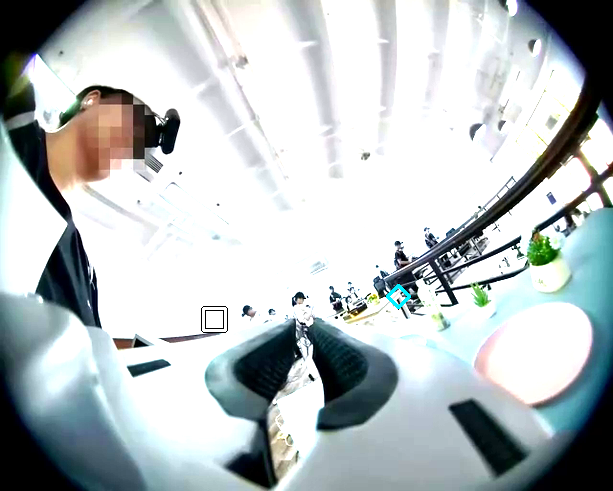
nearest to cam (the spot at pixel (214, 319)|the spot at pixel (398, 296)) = spot at pixel (398, 296)
